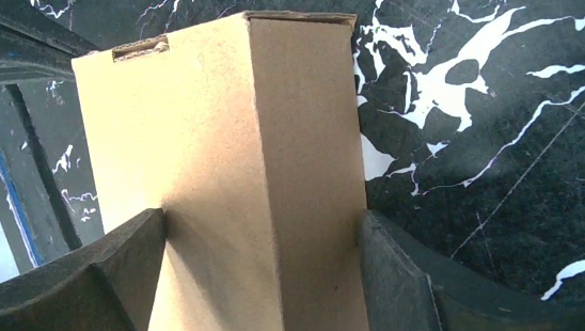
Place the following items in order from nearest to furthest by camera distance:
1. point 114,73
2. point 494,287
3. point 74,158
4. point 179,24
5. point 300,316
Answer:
1. point 494,287
2. point 300,316
3. point 114,73
4. point 179,24
5. point 74,158

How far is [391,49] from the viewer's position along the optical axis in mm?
139

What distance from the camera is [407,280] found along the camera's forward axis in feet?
0.31

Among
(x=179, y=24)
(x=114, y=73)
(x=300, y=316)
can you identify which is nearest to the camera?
(x=300, y=316)

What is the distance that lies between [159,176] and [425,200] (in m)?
0.08

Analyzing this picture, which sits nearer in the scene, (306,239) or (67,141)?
(306,239)

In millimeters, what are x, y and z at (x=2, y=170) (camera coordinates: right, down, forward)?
(-255, 4, 400)

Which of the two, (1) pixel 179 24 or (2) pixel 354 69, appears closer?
(2) pixel 354 69

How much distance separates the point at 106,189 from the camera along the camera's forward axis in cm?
16.4

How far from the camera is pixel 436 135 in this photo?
0.445 ft

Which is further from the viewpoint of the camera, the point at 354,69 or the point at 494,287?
the point at 354,69

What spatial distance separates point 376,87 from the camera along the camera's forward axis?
0.14 meters

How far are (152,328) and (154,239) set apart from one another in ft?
0.15

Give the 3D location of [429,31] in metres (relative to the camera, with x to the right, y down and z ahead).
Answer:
(0.039, -0.038, 0.131)

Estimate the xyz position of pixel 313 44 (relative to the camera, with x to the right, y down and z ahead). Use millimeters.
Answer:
(6, -33, 128)

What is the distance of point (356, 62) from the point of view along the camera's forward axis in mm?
148

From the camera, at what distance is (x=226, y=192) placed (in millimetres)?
123

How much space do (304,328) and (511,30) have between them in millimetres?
94

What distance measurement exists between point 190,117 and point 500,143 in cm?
8.4

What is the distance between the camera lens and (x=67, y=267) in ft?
0.30

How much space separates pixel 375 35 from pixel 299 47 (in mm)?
31

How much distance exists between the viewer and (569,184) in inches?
4.54

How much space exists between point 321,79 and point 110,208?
90 millimetres
